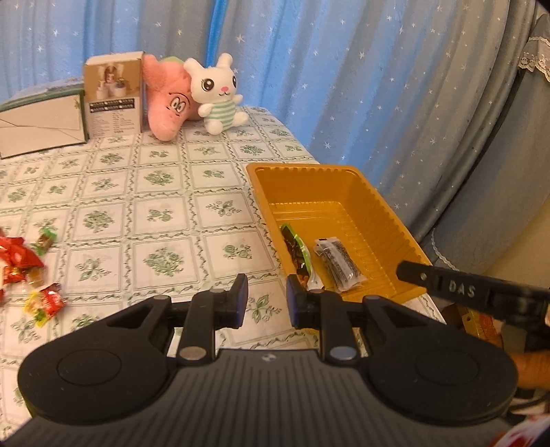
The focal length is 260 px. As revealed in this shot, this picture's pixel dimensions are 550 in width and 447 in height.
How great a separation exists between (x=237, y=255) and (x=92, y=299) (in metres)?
0.20

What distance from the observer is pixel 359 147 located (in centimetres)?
98.9

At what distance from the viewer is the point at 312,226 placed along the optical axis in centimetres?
41.9

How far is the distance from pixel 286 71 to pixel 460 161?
894 mm

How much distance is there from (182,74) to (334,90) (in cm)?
54.4

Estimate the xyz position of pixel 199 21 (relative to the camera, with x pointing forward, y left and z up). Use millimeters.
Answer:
(541, 190, 539)

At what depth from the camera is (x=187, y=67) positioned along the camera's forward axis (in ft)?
1.60

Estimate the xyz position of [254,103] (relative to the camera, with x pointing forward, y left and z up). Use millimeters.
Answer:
(786, 45, 372)

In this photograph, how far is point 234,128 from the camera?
625 millimetres

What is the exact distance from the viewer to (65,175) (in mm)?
376

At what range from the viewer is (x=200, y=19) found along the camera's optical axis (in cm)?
53.7

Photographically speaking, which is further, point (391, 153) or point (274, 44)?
point (391, 153)

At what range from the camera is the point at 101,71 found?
39.4 cm

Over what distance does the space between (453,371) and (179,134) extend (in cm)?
61.5

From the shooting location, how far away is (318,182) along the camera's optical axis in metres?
0.45

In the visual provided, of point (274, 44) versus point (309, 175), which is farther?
point (274, 44)

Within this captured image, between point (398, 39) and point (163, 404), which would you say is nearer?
point (163, 404)
